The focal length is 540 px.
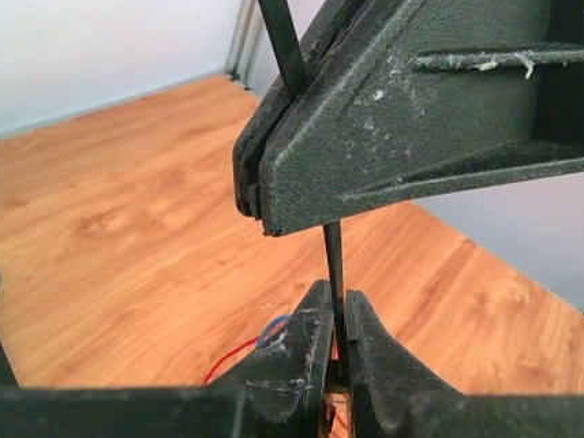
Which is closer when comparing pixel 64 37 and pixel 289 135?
pixel 289 135

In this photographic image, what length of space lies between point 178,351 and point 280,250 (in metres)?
0.17

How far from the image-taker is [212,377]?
444mm

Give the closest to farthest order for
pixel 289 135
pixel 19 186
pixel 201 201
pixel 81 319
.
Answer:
1. pixel 289 135
2. pixel 81 319
3. pixel 19 186
4. pixel 201 201

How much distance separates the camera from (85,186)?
56.7cm

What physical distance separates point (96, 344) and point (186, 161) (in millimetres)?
274

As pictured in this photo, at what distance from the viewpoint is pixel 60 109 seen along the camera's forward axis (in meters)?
0.66

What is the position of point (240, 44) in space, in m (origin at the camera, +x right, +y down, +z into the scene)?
(-0.080, -0.278, 0.865)

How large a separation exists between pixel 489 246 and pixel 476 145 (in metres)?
0.72

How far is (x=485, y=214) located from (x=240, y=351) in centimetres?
45.4

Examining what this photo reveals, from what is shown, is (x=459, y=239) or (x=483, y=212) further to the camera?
(x=483, y=212)

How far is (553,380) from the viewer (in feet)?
1.82

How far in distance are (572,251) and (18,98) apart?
716 mm

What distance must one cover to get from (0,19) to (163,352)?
0.36m

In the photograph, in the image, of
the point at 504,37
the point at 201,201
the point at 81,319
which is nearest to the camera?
the point at 504,37

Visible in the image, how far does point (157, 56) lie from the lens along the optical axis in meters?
0.74

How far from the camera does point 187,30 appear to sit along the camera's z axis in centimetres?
75.9

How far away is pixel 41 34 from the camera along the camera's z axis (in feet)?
1.90

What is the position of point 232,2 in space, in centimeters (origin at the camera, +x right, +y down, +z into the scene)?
(-8.6, -32.0, 80.2)

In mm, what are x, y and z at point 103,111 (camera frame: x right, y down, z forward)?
(-229, -131, 673)

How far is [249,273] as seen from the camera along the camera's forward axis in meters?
0.54

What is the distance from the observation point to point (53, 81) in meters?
0.63

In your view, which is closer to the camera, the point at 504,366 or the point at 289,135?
the point at 289,135
